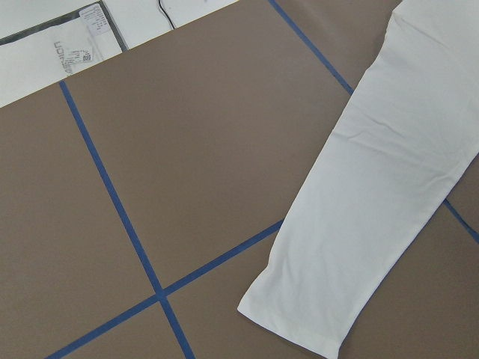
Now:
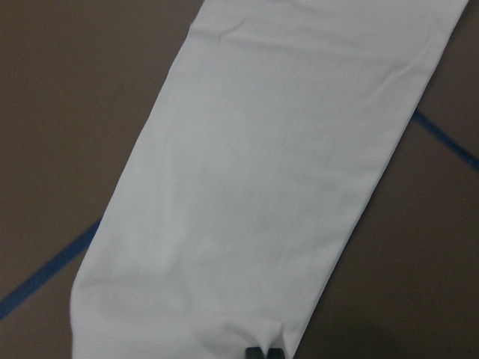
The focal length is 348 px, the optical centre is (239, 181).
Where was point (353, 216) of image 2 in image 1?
[404, 245]
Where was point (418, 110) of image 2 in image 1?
[446, 199]
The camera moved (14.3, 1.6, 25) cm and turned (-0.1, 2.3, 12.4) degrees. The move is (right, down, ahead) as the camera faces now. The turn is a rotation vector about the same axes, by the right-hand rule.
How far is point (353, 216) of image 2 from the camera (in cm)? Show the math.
In image 1: (404, 245)
Lens distortion: small
Without the rotation = (404, 245) rotated by (0.1, -2.3, -12.4) degrees = (397, 208)
Shift in x = 397 - 353 = 44 px
Pixels from centre = 397 - 239 = 158 px
Depth = (focal length × move right - pixels from centre × move ahead) / shift = (348 × 14.3 - 158 × 25) / 44 = (4976.4 - 3950) / 44 = 1026.4 / 44 = 23.3 cm
